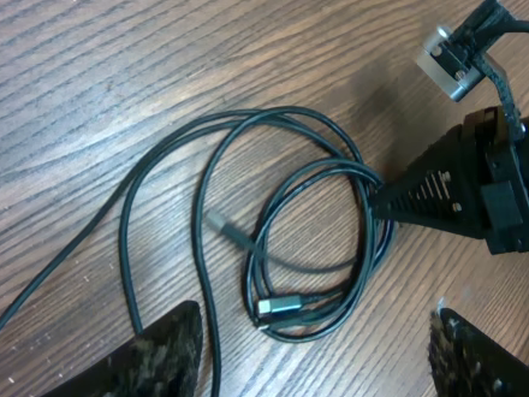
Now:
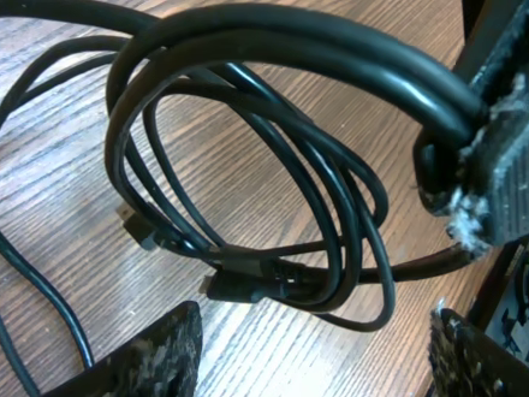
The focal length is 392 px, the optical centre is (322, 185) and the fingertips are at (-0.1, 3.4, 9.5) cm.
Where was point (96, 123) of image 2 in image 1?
[201, 151]
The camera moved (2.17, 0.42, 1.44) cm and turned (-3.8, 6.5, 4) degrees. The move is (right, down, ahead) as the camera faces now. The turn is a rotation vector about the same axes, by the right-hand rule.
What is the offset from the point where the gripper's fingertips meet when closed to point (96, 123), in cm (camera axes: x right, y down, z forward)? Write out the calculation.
In image 1: (201, 151)
Lens distortion: small
With the camera's turn undone = (201, 151) rotated by (3.8, -6.5, -4) degrees = (146, 133)
Shift in x = 146 - 96 = 50 px
Pixels from centre = 146 - 322 = -176 px
Depth = (focal length × move right - pixels from centre × move ahead) / shift = (392 × 2.17 - (-176) × 1.44) / 50 = (850.64 - (-253.44)) / 50 = 1104.08 / 50 = 22.1 cm
Right of the camera ≈ -12.9 cm
Down from the camera ≈ -3.6 cm
From the fingertips = (right, down, depth) - fingertips = (-12.9, -3.6, 22.1) - (-0.1, 3.4, 9.5) = (-12.8, -7.0, 12.6) cm
If I closed now, would that point be between the fingertips? no
